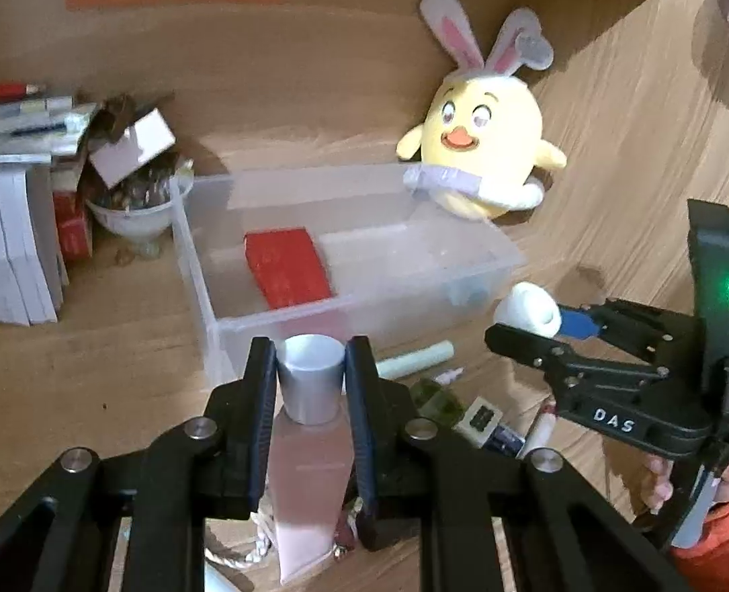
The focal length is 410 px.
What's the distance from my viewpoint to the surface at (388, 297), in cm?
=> About 26.8 cm
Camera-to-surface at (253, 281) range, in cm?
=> About 34.6 cm
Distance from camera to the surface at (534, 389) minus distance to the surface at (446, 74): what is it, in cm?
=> About -15.5 cm
